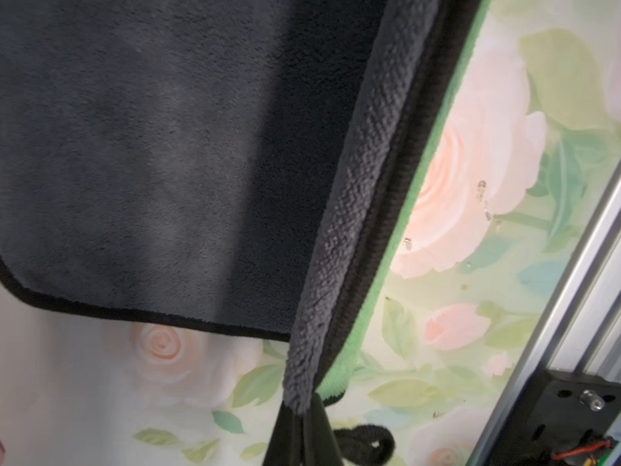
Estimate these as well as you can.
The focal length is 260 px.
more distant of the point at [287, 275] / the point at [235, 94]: the point at [287, 275]
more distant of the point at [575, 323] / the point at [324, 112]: the point at [575, 323]
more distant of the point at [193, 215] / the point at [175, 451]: the point at [175, 451]
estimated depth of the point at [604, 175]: 14.8 cm
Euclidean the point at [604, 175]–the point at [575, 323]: 9.2 cm
